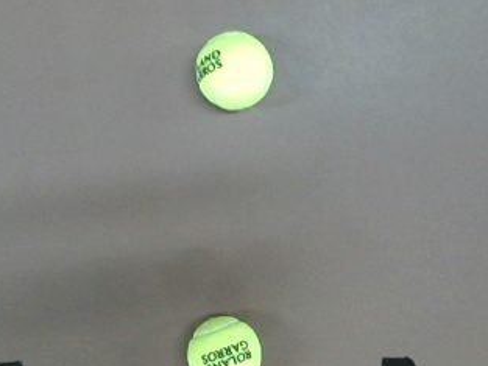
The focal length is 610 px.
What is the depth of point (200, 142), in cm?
56.8
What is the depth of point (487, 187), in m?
0.566
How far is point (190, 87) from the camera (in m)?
0.564
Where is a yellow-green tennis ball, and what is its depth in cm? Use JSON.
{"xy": [234, 70], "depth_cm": 50.2}
